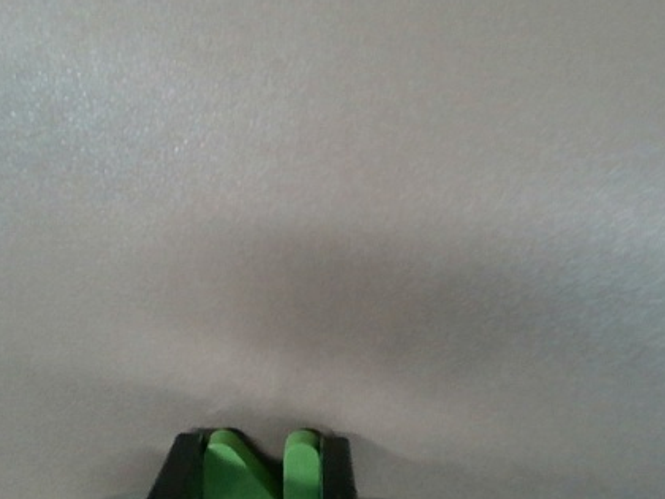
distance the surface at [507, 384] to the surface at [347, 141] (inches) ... 2.9
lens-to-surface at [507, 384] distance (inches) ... 6.3
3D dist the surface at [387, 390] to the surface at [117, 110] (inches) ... 3.9
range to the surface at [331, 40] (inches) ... 6.0
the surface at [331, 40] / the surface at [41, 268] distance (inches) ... 3.7
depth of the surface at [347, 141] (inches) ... 6.0
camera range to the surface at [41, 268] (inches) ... 6.0
